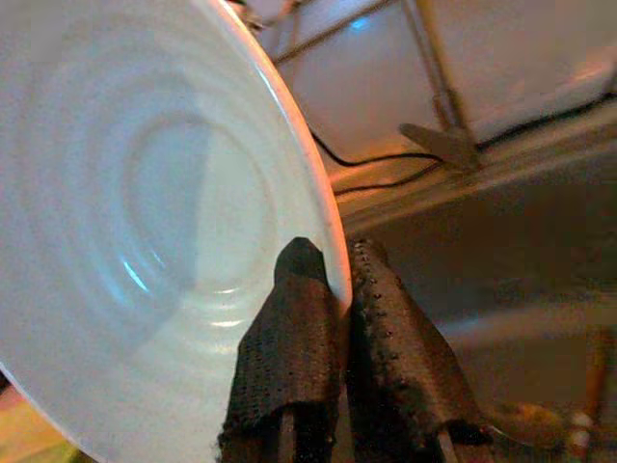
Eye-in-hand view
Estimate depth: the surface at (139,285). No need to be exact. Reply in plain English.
The z-distance from the camera to the surface at (139,285) is 16 centimetres.
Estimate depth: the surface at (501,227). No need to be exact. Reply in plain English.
The z-distance from the camera to the surface at (501,227) is 38 centimetres.
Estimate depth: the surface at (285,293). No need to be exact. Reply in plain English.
The z-distance from the camera to the surface at (285,293) is 7 centimetres.
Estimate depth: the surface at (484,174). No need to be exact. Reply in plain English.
The z-distance from the camera to the surface at (484,174) is 39 centimetres.
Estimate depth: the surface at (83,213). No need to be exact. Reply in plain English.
The z-distance from the camera to the surface at (83,213) is 16 centimetres.
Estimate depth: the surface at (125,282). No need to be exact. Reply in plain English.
The z-distance from the camera to the surface at (125,282) is 16 centimetres.
